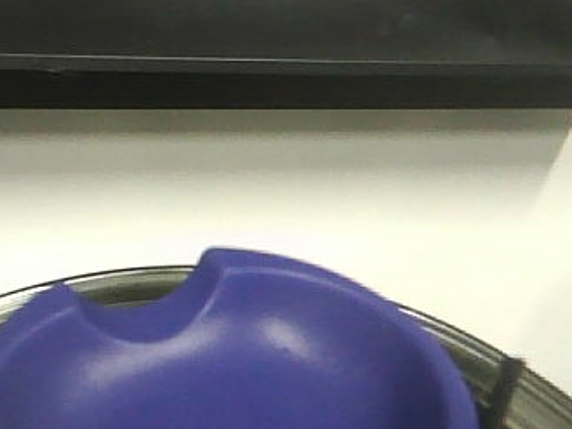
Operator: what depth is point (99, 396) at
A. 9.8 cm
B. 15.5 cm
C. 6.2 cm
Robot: A.
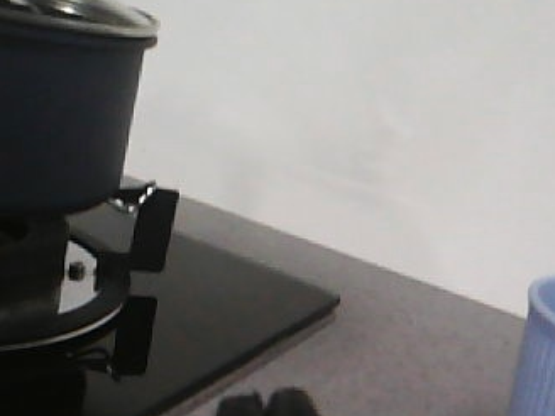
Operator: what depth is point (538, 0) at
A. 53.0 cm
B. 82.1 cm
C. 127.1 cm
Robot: A.
